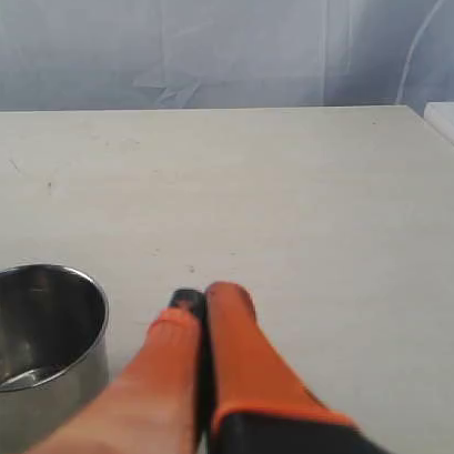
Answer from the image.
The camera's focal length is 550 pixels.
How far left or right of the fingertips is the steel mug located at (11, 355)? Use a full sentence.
Laterally, the steel mug located at (11, 355) lies away from the gripper tips by 11.3 cm to the left.

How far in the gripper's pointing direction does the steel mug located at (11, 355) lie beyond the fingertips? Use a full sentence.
Along the gripper's pointing direction, the steel mug located at (11, 355) lies ahead of the fingertips by 16.6 cm.

